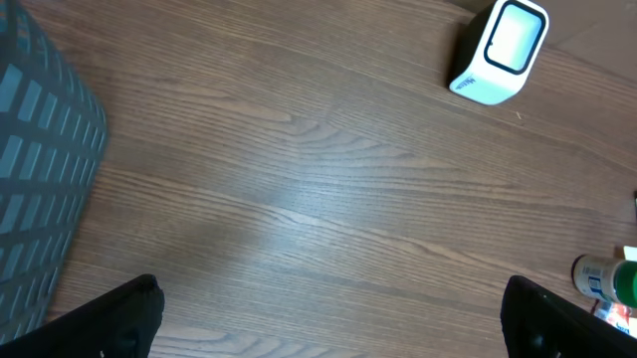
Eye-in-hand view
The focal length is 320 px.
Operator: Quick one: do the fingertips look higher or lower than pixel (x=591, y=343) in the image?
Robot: In the image, the fingertips appear higher than pixel (x=591, y=343).
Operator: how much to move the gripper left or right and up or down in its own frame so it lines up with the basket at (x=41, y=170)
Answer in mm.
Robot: The gripper should go 202 mm to the left and 24 mm down.
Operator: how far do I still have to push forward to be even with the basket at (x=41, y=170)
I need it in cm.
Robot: 14.0 cm ahead.
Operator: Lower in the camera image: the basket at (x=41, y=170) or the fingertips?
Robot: In the camera image, the fingertips appear lower than the basket at (x=41, y=170).
